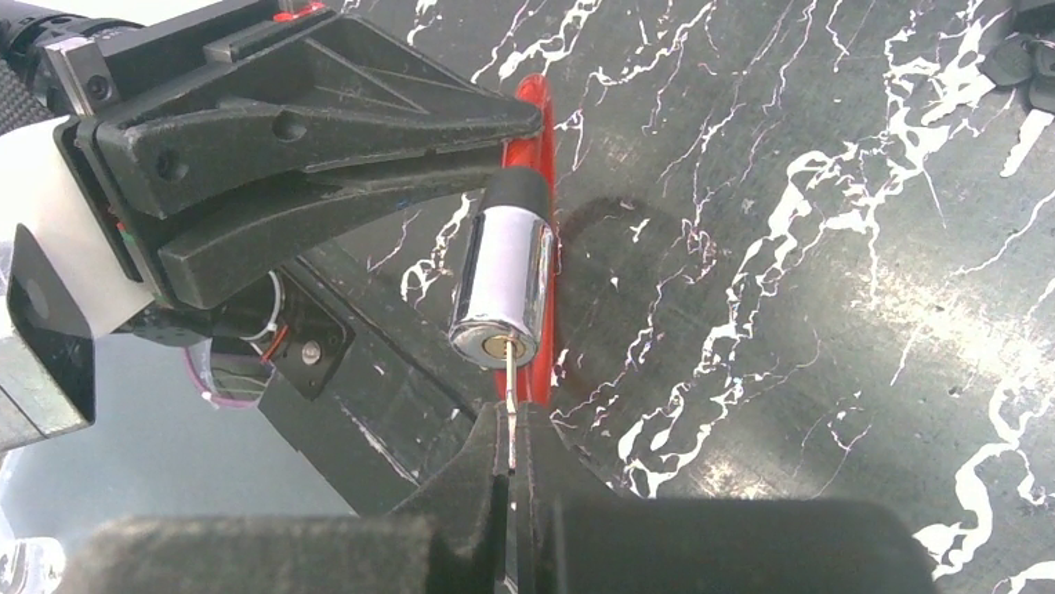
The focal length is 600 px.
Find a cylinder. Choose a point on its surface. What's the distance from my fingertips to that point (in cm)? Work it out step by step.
Where the fingertips would meet: pixel (492, 408), depth ≈ 14.9 cm
Cylinder: pixel (500, 297), depth ≈ 15.2 cm
Ahead = object depth − fingertip depth = 15.2 − 14.9 = 0.3 cm
Right of the fingertips ≈ 0.2 cm
Down from the fingertips ≈ -2.8 cm
Distance = √(ahead² + right² + down²) = √(0.3² + 0.2² + (-2.8)²) = 2.8 cm
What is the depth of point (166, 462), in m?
0.58
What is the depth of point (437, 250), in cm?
44.0
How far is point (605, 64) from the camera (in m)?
0.39
